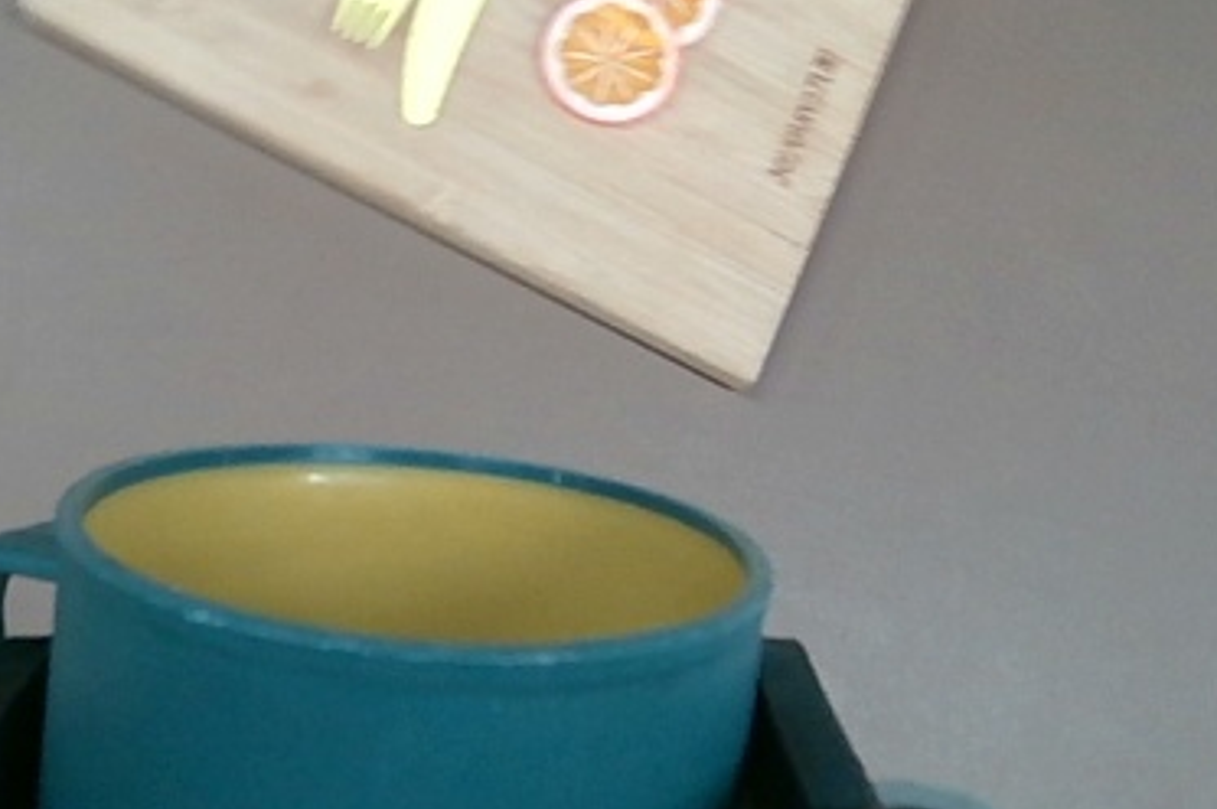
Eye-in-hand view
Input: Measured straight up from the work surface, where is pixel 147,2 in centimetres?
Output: It's 1.6 cm up.
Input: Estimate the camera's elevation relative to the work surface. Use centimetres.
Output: It's 48.1 cm up.
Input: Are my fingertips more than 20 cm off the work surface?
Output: yes
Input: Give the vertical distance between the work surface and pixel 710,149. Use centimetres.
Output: It's 1.6 cm up.
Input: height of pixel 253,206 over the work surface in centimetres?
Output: It's 0.0 cm up.
